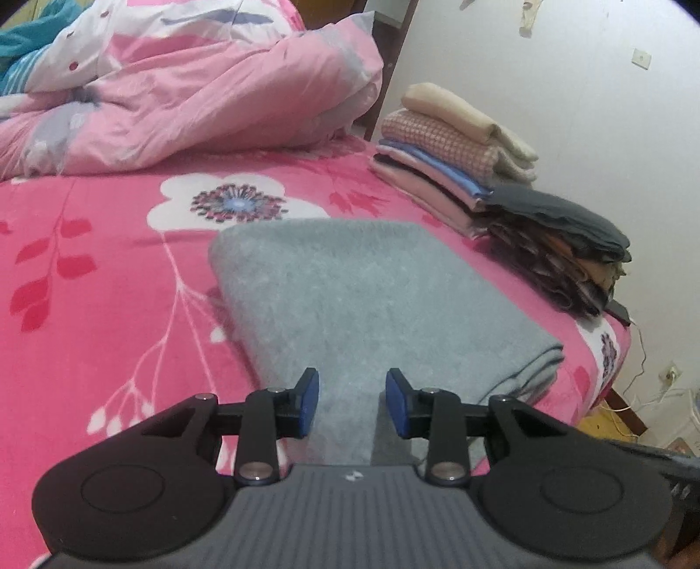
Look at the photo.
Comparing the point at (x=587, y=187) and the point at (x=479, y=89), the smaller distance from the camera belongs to the point at (x=587, y=187).
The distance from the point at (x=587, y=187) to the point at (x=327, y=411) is 56.4 in.
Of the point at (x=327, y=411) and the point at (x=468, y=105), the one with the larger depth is the point at (x=468, y=105).
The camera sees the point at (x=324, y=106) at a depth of 22.9 in.
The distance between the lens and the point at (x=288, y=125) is 22.2 in.
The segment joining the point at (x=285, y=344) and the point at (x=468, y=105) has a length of 21.4 in.
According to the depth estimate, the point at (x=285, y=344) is 7.4 in from the camera.
